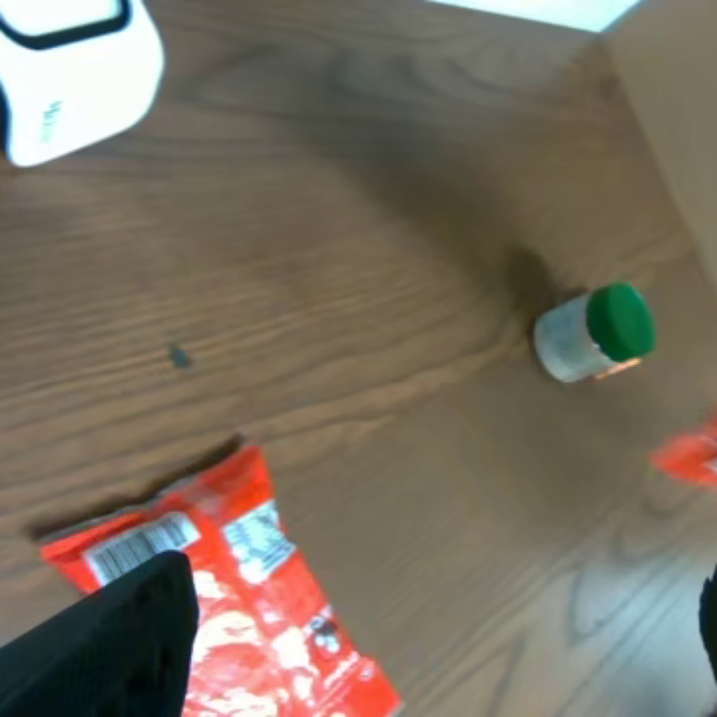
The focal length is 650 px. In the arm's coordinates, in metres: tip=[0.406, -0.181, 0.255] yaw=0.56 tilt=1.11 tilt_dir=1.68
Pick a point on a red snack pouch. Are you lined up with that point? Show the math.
Red snack pouch: pixel (232, 578)
Going straight down, the gripper lands at: (25, 649)
Error right in the picture ≈ 0.071 m
Error up in the picture ≈ 0.032 m
Picture right, in the arm's axes = (cos(yaw), sin(yaw)) = (cos(0.56), sin(0.56)) = (0.847, 0.531)
Picture up, in the arm's axes = (-sin(yaw), cos(yaw)) = (-0.531, 0.847)
Move = error right * picture right + error up * picture up = 0.071 * (0.847, 0.531) + 0.032 * (-0.531, 0.847) = (0.043, 0.065) m
Target = tip + move = (0.406, -0.181) + (0.043, 0.065) = (0.449, -0.116) m
Distance to move = sqrt(0.043^2 + 0.065^2) = 0.078 m
Lined up (within 0.02 m)? 0.078 >= 0.02, so no
